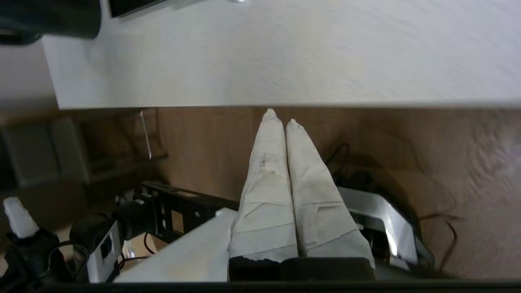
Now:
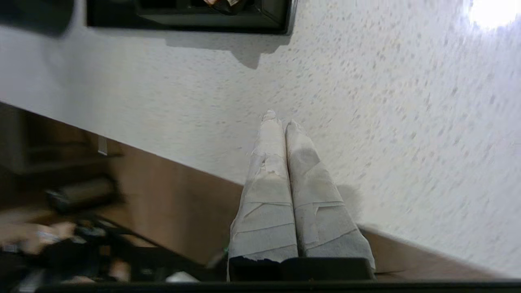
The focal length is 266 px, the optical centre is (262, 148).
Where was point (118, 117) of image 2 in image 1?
[150, 86]
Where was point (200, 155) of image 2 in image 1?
[217, 93]
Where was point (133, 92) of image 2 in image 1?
[157, 60]
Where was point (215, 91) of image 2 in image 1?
[218, 34]
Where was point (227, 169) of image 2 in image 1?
[240, 96]
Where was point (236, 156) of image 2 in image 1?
[244, 82]
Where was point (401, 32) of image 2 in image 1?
out of view
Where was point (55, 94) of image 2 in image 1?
[100, 85]
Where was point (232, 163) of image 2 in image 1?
[243, 90]
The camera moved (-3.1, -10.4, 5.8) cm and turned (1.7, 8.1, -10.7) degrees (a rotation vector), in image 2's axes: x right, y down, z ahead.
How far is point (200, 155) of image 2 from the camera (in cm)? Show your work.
Same point in image 1: (217, 93)
Lens distortion: small
With the camera's turn undone = (217, 93) rotated by (-1.7, -8.1, 10.7) degrees = (188, 88)
Shift in y = 88 - 155 = -67 px
Pixels from centre = 88 - 148 = -60 px
Depth = (focal length · move down - pixels from centre · move ahead) / shift = (266 · (-10.4) - (-60) · 5.8) / (-67) = (-2766.4 - (-348)) / (-67) = -2418.4 / (-67) = 36.1 cm
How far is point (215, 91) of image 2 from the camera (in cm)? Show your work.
Same point in image 1: (218, 34)
Lens distortion: small
With the camera's turn undone = (218, 34) rotated by (-1.7, -8.1, 10.7) degrees = (201, 30)
Shift in y = 30 - 91 = -61 px
Pixels from centre = 30 - 148 = -118 px
Depth = (focal length · move down - pixels from centre · move ahead) / shift = (266 · (-10.4) - (-118) · 5.8) / (-61) = (-2766.4 - (-684.4)) / (-61) = -2082 / (-61) = 34.1 cm
